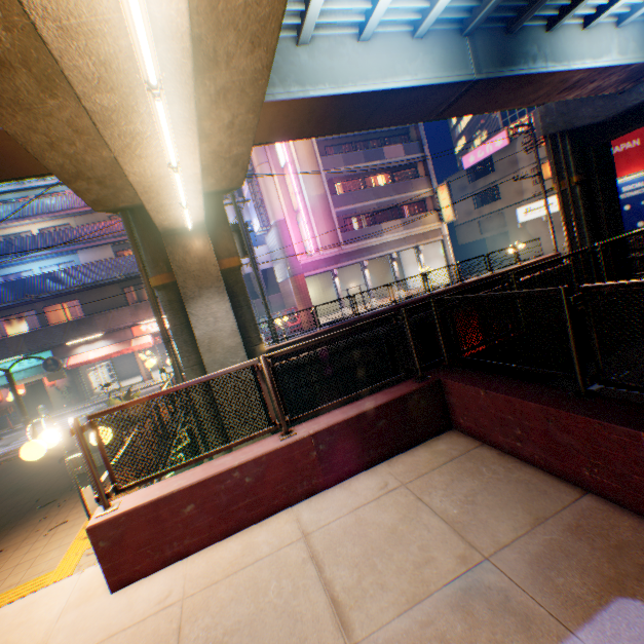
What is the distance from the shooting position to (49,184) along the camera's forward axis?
25582mm

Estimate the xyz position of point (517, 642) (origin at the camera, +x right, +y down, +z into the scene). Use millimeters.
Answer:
(1473, 2425, 2488)

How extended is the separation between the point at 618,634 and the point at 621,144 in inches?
1407

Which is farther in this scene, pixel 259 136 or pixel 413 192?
pixel 413 192

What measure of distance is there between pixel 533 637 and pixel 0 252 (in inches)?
1219

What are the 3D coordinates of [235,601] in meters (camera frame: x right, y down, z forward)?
(-0.93, 3.00, 3.51)

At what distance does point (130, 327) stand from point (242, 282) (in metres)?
14.8

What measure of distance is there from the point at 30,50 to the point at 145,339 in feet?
70.2

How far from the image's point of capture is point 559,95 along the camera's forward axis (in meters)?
13.2

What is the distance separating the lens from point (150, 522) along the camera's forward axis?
13.9 feet

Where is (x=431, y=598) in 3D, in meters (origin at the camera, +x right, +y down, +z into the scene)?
(0.99, 2.51, 2.98)

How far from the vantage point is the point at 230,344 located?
477 inches

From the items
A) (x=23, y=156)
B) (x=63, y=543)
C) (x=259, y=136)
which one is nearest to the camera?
(x=63, y=543)

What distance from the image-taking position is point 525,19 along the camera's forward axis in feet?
32.3

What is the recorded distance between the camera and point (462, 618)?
2747mm

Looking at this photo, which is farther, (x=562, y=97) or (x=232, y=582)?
(x=562, y=97)

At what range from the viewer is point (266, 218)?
27690 mm

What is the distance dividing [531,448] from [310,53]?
9.88 meters

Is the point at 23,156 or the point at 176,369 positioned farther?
the point at 176,369

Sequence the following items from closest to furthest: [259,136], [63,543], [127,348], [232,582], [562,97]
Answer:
[232,582], [63,543], [259,136], [562,97], [127,348]

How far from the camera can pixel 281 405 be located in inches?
205

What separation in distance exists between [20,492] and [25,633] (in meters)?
6.34

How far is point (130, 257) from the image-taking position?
22.9m
